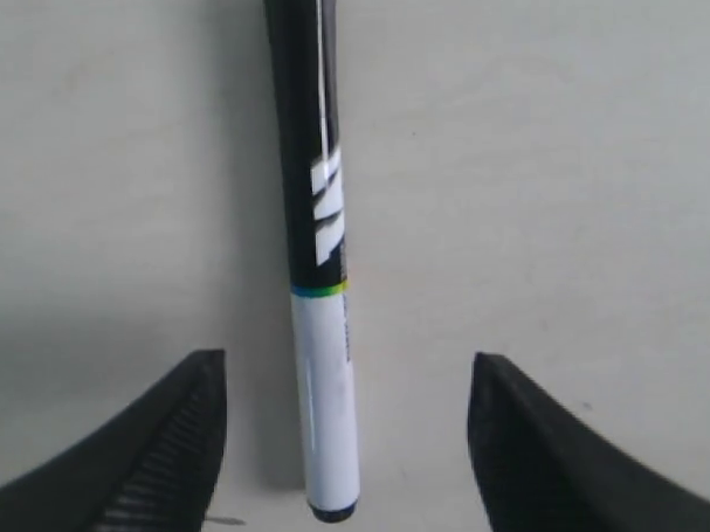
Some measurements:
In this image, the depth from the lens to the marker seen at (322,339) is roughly 149 millimeters.
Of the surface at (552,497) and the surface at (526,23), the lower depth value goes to the surface at (552,497).
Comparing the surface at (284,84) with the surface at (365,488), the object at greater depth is the surface at (365,488).
